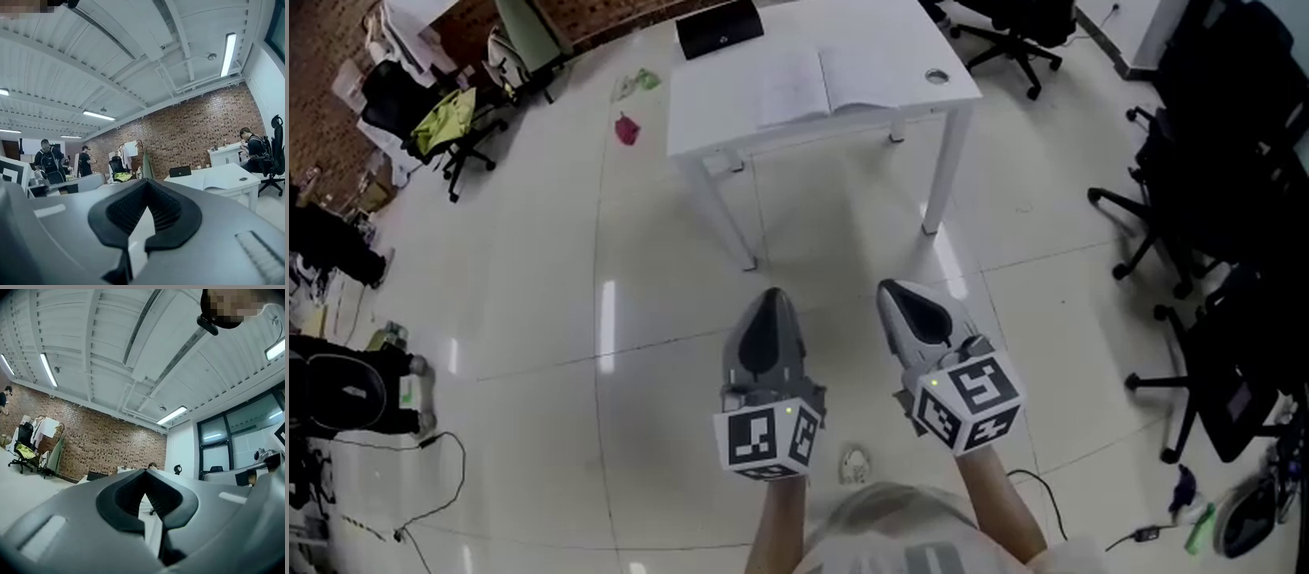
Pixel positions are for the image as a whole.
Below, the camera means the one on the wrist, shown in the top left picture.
[INFO] the book at (217,187) camera distance (m): 0.5
[INFO] the point at (148,92) camera distance (m): 2.6
[INFO] the point at (100,143) camera distance (m): 4.8
[INFO] the point at (64,101) camera distance (m): 2.2
[INFO] the point at (222,140) camera distance (m): 1.9
